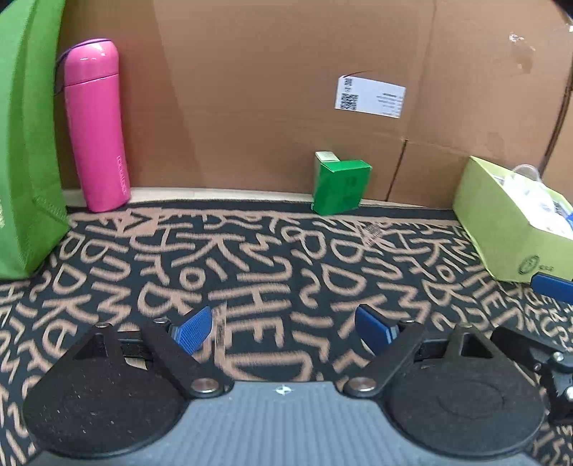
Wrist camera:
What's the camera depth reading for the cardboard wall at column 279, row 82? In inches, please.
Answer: 10
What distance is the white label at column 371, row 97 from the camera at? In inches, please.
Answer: 10
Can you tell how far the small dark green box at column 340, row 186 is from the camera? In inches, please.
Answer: 11
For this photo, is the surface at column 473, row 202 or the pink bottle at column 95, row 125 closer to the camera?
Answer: pink bottle at column 95, row 125
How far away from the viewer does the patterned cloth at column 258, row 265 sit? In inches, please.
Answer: 9
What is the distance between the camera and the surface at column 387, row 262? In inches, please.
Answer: 10
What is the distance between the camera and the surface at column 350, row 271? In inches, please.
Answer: 9
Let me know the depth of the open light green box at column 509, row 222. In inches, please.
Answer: 9
